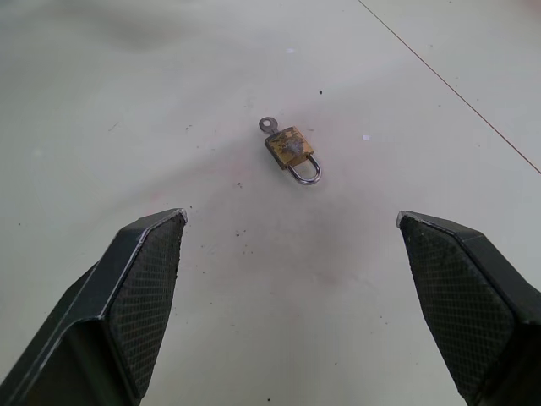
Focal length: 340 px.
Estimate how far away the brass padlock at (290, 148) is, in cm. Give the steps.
Real span ≈ 2.3 cm
Opposite edges: (275, 160), (304, 139)
Apparent span = √((304 - 275)² + (160 - 139)²) = 36 px
Distance = focal length × real span / apparent span = 340 × 2.3 / 36 = 21.7 cm
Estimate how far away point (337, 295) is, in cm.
16.4
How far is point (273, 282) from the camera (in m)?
0.17
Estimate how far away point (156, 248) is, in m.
0.08
